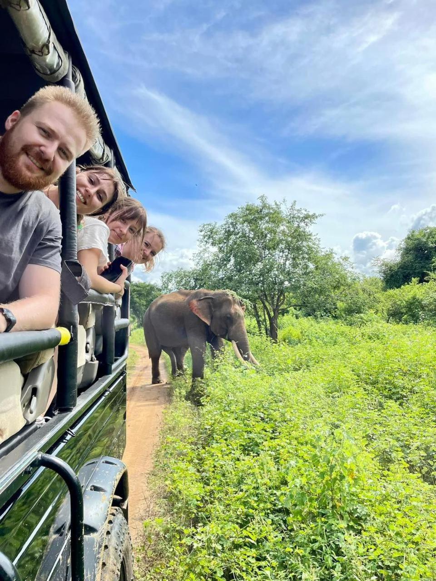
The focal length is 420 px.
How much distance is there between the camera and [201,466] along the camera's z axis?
174 inches

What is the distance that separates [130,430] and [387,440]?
4354 millimetres

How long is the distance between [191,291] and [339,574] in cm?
915

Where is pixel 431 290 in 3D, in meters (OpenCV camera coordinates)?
(7.91, -0.01, 15.44)

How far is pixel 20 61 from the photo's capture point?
7.89 ft

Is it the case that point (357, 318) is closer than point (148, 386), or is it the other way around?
point (148, 386)

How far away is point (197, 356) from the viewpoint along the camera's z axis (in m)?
9.82

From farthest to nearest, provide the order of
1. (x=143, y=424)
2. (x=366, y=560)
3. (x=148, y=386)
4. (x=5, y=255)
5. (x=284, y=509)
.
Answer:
(x=148, y=386), (x=143, y=424), (x=284, y=509), (x=366, y=560), (x=5, y=255)

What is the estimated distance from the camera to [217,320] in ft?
32.7

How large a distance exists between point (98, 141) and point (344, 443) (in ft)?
9.50

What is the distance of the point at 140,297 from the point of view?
49.5 m

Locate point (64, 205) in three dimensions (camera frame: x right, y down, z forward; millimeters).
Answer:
(-662, -366, 1794)

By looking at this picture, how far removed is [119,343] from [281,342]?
9098 millimetres

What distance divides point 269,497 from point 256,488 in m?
0.21

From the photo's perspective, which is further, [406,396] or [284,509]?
[406,396]

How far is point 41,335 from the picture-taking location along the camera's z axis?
1176 millimetres

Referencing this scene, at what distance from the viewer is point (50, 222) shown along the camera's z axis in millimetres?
1651

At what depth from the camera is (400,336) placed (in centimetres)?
994

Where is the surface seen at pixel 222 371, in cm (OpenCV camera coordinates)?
(8, 152, 784)

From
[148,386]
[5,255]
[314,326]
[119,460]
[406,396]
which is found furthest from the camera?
[314,326]

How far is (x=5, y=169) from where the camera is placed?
1.51 meters

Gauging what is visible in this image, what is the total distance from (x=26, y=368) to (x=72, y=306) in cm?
40
